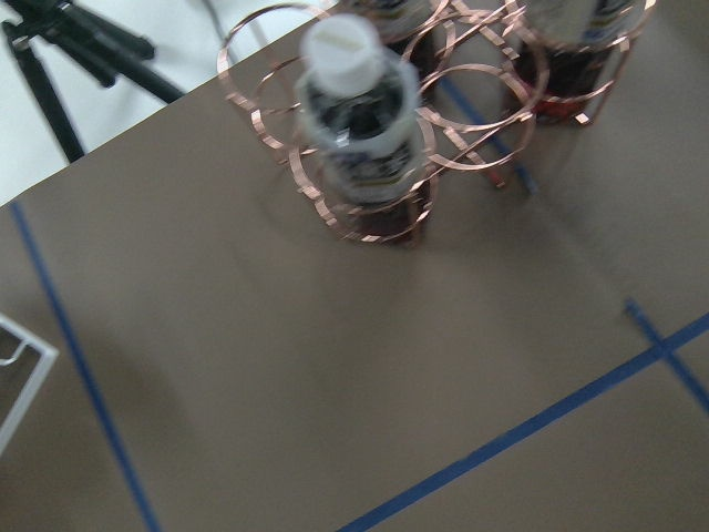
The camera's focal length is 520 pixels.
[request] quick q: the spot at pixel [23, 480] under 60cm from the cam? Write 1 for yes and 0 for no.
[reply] 1
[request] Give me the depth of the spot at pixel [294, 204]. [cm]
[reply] 44cm
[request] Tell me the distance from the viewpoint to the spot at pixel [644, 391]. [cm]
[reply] 36cm
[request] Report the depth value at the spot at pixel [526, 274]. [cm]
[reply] 39cm
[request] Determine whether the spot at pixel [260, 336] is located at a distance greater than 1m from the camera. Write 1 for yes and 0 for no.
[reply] 0
